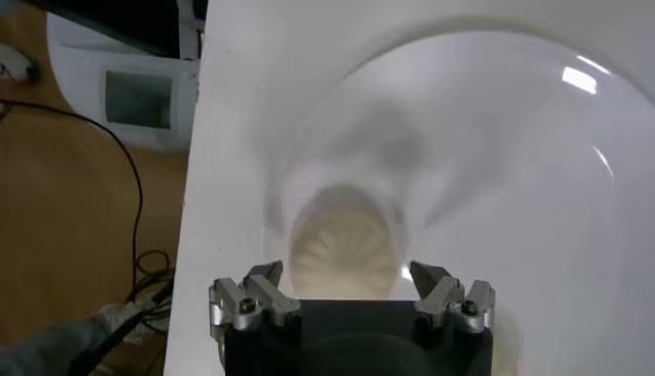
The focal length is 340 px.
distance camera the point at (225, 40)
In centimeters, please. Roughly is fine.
27
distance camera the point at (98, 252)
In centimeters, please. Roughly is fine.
106
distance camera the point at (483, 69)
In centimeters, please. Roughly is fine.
24
